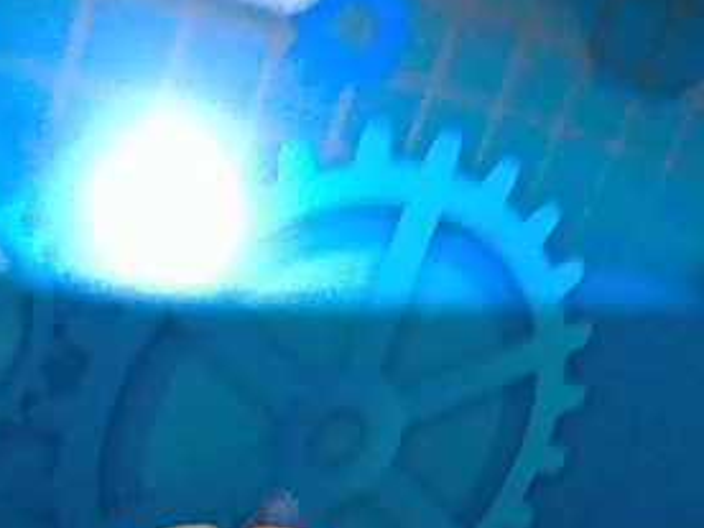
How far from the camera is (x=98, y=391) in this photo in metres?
0.383

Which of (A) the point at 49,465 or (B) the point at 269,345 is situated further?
(B) the point at 269,345

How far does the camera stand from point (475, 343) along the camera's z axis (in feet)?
1.571

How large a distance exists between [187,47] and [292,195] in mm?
77

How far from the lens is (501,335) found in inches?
19.14

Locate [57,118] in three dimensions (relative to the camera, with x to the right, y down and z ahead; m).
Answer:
(-0.103, -0.051, 0.335)

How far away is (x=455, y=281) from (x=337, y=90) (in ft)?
0.374

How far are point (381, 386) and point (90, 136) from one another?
185 mm

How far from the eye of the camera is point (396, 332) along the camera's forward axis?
1.486ft

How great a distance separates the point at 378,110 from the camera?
1.323 feet

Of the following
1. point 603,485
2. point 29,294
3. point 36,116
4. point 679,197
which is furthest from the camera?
point 603,485

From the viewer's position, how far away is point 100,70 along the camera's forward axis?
33.7 cm

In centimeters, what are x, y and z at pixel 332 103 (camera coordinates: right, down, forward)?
(-0.8, -6.3, 39.1)

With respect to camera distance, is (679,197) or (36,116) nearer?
(36,116)

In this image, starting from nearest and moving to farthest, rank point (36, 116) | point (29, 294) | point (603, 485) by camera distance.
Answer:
point (36, 116), point (29, 294), point (603, 485)

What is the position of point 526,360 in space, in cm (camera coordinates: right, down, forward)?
(8.3, 4.7, 50.1)

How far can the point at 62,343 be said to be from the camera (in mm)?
368

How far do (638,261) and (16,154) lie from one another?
0.316 m

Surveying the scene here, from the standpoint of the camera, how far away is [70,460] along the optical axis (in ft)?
1.274

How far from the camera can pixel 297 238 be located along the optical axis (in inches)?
16.01

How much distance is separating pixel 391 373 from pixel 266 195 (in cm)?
11.5

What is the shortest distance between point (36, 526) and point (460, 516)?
0.220m

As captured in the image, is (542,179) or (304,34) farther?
(542,179)
